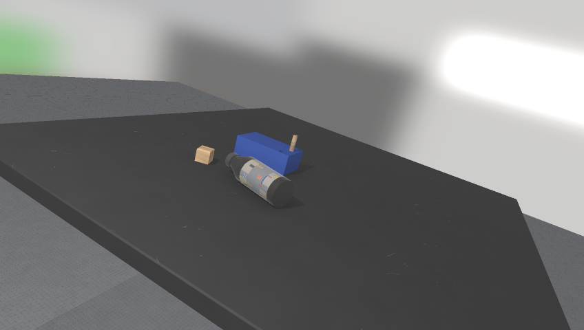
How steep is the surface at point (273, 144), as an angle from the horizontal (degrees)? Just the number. 0
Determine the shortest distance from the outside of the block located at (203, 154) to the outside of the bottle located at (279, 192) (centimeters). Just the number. 4
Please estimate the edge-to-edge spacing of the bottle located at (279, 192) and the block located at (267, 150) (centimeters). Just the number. 8
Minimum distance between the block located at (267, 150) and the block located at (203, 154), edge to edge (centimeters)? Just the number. 8
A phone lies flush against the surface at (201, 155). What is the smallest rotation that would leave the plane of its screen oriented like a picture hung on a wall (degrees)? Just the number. 0
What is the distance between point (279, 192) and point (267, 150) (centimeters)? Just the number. 19
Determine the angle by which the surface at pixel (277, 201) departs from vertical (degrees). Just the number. 0
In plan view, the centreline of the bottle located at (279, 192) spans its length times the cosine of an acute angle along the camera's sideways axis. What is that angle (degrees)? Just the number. 44
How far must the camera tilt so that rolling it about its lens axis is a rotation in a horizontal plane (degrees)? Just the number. 72
